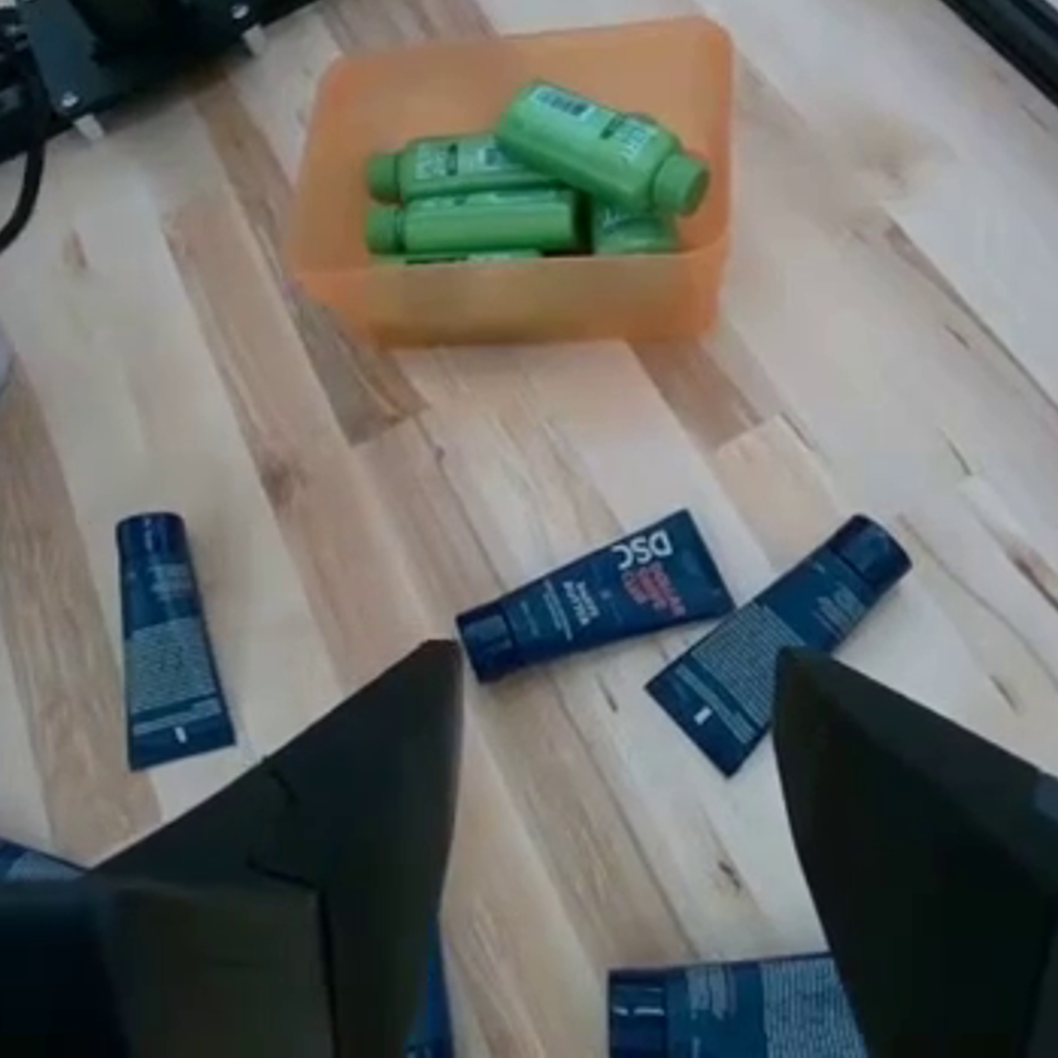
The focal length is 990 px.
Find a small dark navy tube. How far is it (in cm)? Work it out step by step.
Position in the image: (810, 607)
Edge pixels: (687, 731), (886, 532)
Apparent size = √((886 - 687)² + (731 - 532)²) = 281 px
Real size ≈ 10.4 cm
Depth = focal length × real size / apparent size = 990 × 10.4 / 281 = 36.6 cm
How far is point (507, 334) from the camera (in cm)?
45.0
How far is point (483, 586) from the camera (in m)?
0.410
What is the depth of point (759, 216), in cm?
45.8
